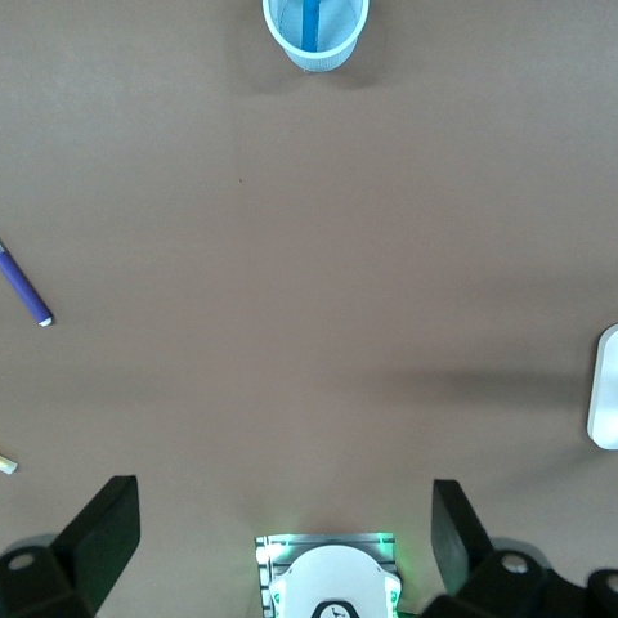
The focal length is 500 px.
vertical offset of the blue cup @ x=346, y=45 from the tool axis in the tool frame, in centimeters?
The gripper should go 25.7 cm up.
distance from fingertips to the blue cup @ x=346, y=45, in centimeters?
39.4 cm, roughly.
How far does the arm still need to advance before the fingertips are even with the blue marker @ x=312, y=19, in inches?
13.0 in ahead.
